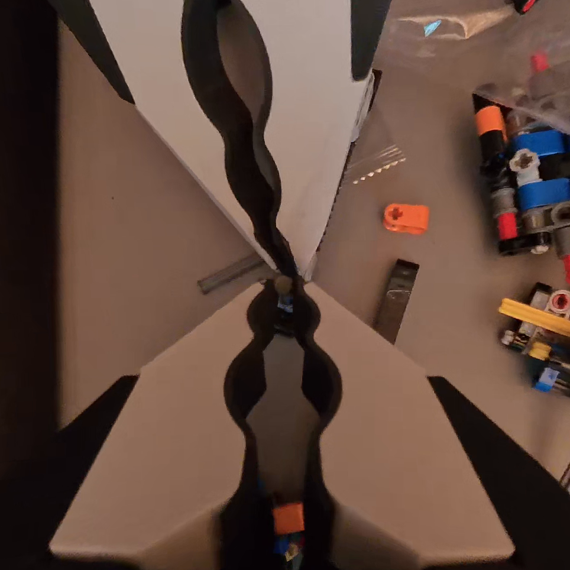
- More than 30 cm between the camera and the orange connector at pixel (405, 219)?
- no
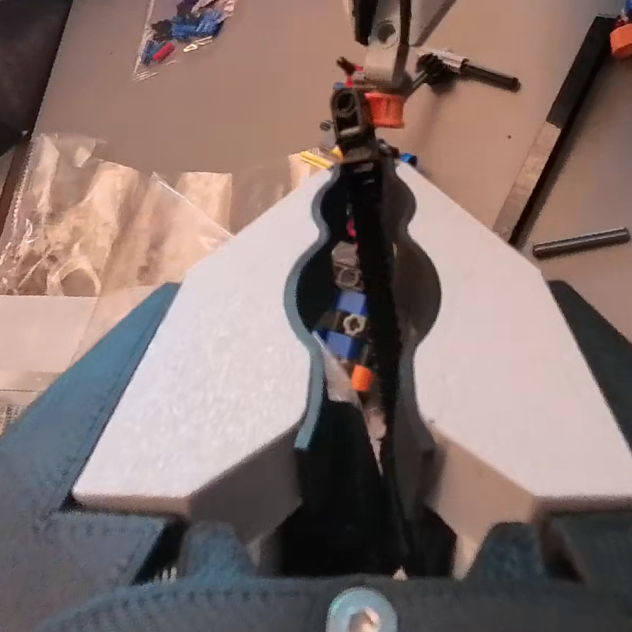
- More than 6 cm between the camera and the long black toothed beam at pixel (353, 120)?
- yes
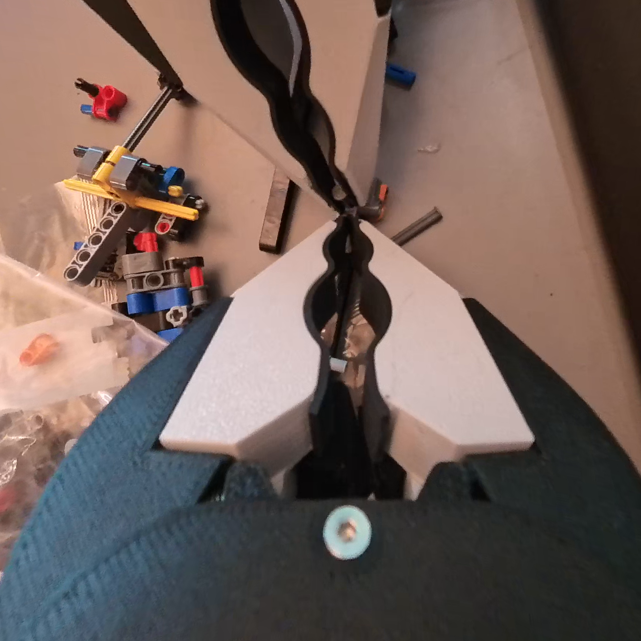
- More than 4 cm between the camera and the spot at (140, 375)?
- yes
